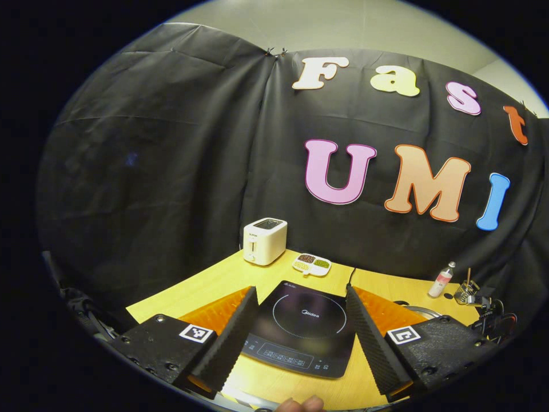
Operator: From where this photo was taken, how far away is the cooktop at pixel (304, 326)?
[a] 33 centimeters
[b] 23 centimeters
[c] 48 centimeters
[d] 16 centimeters
Robot: [a]
Operator: How far from the camera would you say the spot at (197, 198) is?
[a] 127 centimeters
[b] 77 centimeters
Robot: [b]
Operator: Depth-wise, which is further back, the spot at (162, 296) or the spot at (265, 344)?
[a] the spot at (265, 344)
[b] the spot at (162, 296)
Robot: [b]
